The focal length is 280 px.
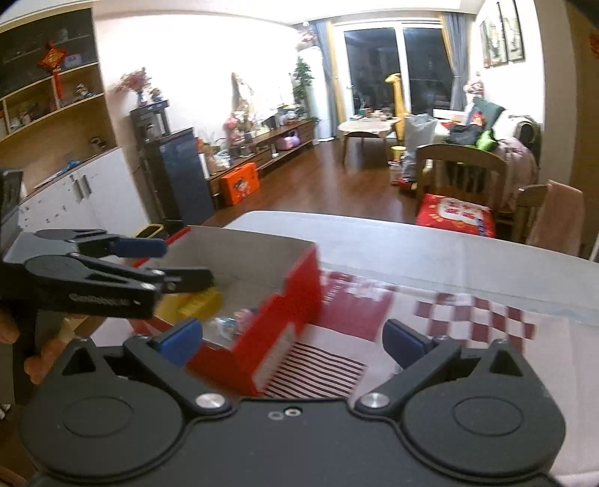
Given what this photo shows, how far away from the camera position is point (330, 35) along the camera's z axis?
3554 mm

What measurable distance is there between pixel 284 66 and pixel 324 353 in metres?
4.476

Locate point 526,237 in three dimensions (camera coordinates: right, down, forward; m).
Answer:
(0.815, -0.067, 0.723)

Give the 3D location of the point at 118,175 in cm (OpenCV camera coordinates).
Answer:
(-131.1, -61.0, 172.6)

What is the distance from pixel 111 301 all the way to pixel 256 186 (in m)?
3.001

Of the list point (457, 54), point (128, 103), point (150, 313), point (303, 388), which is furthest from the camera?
point (457, 54)

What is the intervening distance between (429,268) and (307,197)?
228.5cm

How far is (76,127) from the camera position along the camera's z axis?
5.062ft

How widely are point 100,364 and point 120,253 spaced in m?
0.194

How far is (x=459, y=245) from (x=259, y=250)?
1.313 feet

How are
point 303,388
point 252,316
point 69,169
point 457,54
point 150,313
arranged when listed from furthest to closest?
1. point 457,54
2. point 69,169
3. point 252,316
4. point 303,388
5. point 150,313

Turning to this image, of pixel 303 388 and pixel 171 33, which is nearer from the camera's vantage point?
pixel 303 388

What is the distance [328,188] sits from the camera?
2.790m

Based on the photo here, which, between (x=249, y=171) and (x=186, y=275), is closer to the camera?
(x=186, y=275)

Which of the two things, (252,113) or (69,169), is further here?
(252,113)

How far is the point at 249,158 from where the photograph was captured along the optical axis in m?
3.022

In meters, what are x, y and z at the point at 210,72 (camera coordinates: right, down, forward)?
(-0.941, -2.082, 2.551)

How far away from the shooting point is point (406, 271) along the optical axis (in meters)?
0.472

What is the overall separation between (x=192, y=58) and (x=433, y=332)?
10.551 ft

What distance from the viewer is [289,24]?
352.2 centimetres

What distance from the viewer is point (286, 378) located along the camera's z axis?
0.337 metres

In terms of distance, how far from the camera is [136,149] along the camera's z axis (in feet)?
6.809

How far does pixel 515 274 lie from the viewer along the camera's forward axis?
0.402 m
